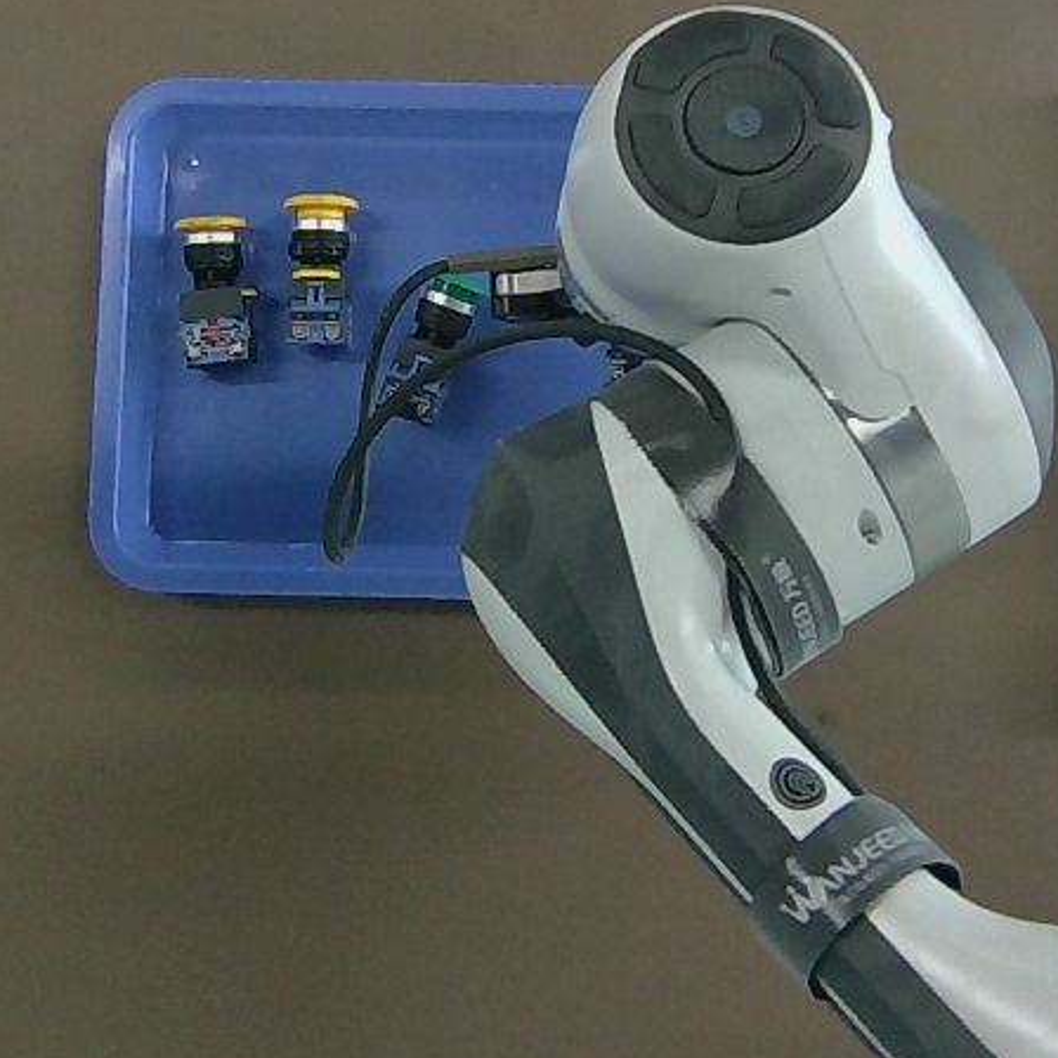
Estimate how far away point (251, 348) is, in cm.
84.3
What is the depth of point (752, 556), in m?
0.437
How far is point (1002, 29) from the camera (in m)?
0.876
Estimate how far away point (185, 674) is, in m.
0.842
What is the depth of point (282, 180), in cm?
86.7
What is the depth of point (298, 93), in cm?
84.6
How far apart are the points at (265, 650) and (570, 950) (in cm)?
21.7
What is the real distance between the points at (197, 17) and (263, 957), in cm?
49.1
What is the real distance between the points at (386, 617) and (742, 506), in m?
0.436
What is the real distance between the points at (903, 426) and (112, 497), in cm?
49.2
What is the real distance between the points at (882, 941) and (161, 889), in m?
0.538
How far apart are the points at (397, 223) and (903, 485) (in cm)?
45.6
